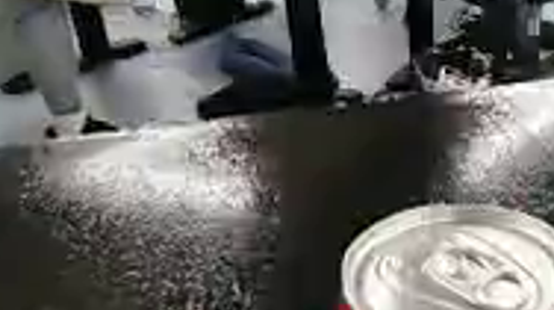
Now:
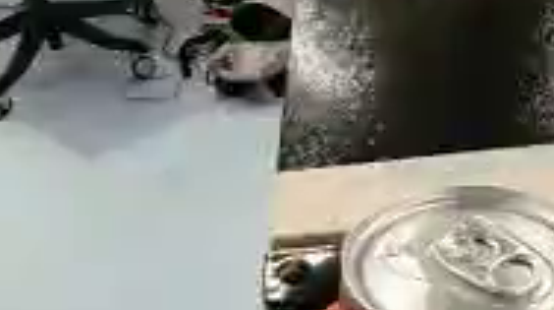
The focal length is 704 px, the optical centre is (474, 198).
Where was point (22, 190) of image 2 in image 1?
out of view
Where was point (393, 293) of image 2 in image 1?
moved
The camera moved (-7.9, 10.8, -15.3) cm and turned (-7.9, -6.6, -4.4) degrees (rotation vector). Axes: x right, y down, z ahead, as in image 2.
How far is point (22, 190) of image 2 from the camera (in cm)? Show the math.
Match in image 1: out of view, so can't triangulate
Estimated depth ≈ 162.6 cm
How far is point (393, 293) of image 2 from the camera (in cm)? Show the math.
Match in image 1: it moved, so can't triangulate
Estimated depth ≈ 13.6 cm
